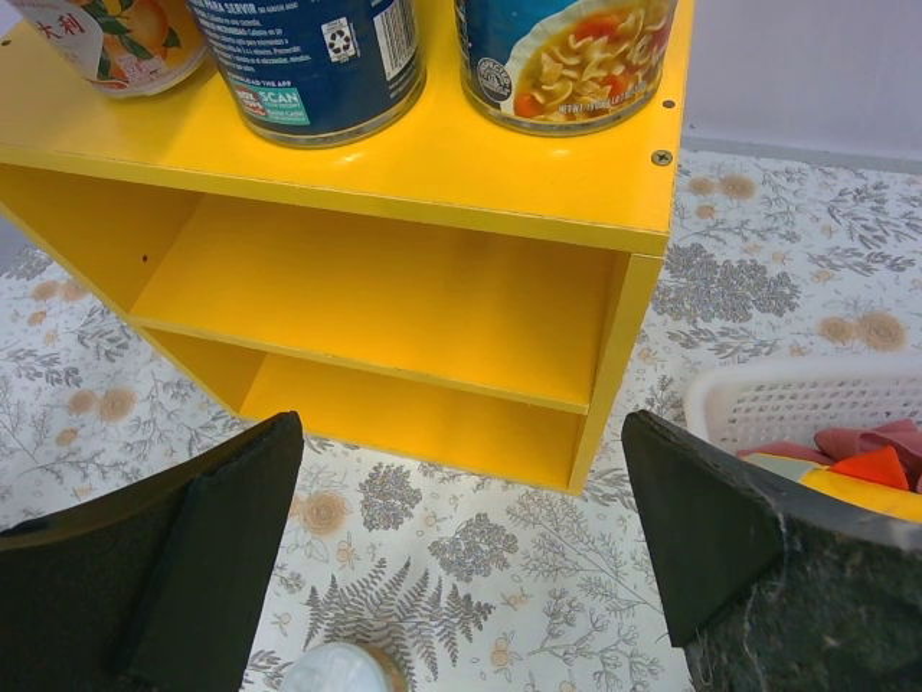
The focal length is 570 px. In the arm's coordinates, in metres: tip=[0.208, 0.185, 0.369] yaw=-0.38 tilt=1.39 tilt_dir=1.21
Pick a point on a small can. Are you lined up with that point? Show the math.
Small can: pixel (552, 65)
Spot straight below the gripper: (511, 594)
Offset right in the image: about 0.033 m
Offset up in the image: about 0.126 m
Image right, in the arm's axes = (cos(yaw), sin(yaw)) = (cos(-0.38), sin(-0.38)) = (0.929, -0.371)
Image up, in the arm's axes = (-sin(yaw), cos(yaw)) = (0.371, 0.929)
Move = offset right * image right + offset up * image up = 0.033 * (0.929, -0.371) + 0.126 * (0.371, 0.929) = (0.077, 0.105) m
Target = tip + move = (0.208, 0.185) + (0.077, 0.105) = (0.285, 0.290) m
Length of the move = sqrt(0.077^2 + 0.105^2) = 0.130 m
Lined up (within 0.02 m)? 0.130 >= 0.02, so no
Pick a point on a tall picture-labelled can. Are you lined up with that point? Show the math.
Tall picture-labelled can: pixel (133, 46)
Spot straight below the gripper: (511, 594)
Offset right in the image: about -0.135 m
Offset up in the image: about 0.163 m
Image right, in the arm's axes = (cos(yaw), sin(yaw)) = (cos(-0.38), sin(-0.38)) = (0.929, -0.371)
Image up, in the arm's axes = (-sin(yaw), cos(yaw)) = (0.371, 0.929)
Move = offset right * image right + offset up * image up = -0.135 * (0.929, -0.371) + 0.163 * (0.371, 0.929) = (-0.065, 0.202) m
Target = tip + move = (0.208, 0.185) + (-0.065, 0.202) = (0.143, 0.387) m
Length of the move = sqrt((-0.065)^2 + 0.202^2) = 0.212 m
Lined up (within 0.02 m)? 0.212 >= 0.02, so no
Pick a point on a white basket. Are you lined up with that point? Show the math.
White basket: pixel (751, 404)
Spot straight below the gripper: (511, 594)
Offset right in the image: about 0.200 m
Offset up in the image: about 0.130 m
Image right, in the arm's axes = (cos(yaw), sin(yaw)) = (cos(-0.38), sin(-0.38)) = (0.929, -0.371)
Image up, in the arm's axes = (-sin(yaw), cos(yaw)) = (0.371, 0.929)
Move = offset right * image right + offset up * image up = 0.200 * (0.929, -0.371) + 0.130 * (0.371, 0.929) = (0.234, 0.047) m
Target = tip + move = (0.208, 0.185) + (0.234, 0.047) = (0.442, 0.232) m
Length of the move = sqrt(0.234^2 + 0.047^2) = 0.239 m
Lined up (within 0.02 m)? 0.239 >= 0.02, so no
